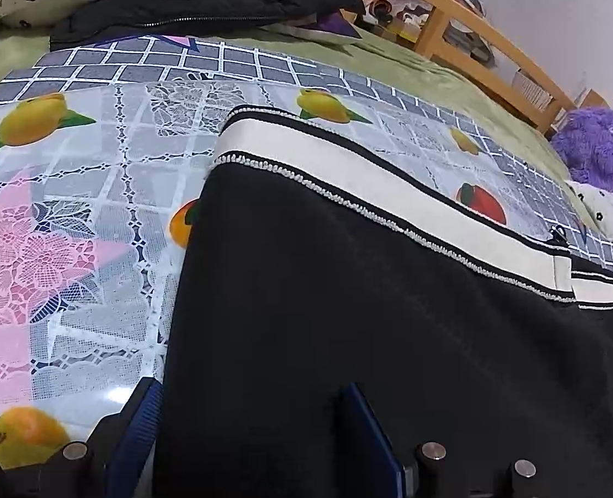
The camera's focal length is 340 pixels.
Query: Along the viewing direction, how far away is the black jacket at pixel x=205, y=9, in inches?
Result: ~14.6 in
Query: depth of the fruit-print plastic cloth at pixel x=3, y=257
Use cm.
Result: ~10.9 cm
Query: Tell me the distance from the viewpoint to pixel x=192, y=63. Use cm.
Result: ~31.0 cm
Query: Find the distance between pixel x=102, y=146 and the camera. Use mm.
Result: ~176 mm
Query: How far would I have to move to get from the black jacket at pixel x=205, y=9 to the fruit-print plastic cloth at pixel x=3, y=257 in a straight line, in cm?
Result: ~43.1 cm
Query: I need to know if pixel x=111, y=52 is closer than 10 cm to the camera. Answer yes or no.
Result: No
